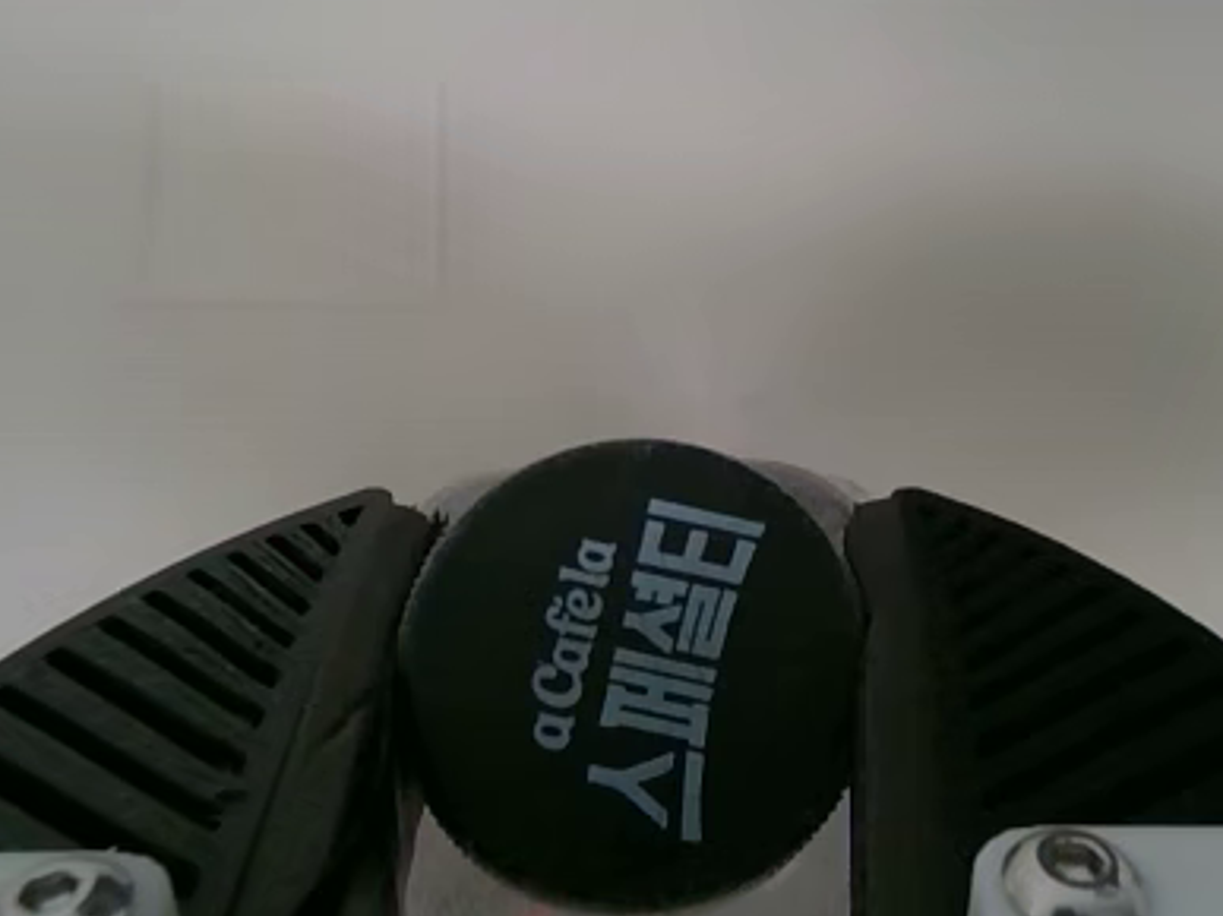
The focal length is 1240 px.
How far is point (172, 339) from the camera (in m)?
0.26
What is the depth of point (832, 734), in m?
0.10
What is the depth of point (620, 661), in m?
0.10
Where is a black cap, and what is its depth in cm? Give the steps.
Pixel: (633, 633)
Edge pixels: (630, 443), (630, 908)
Size in pixels = 908 - 443 = 465 px
Physical size ≈ 3.8 cm
Depth = focal length * physical size / size in pixels = 1240 * 3.8 / 465 = 10.1 cm
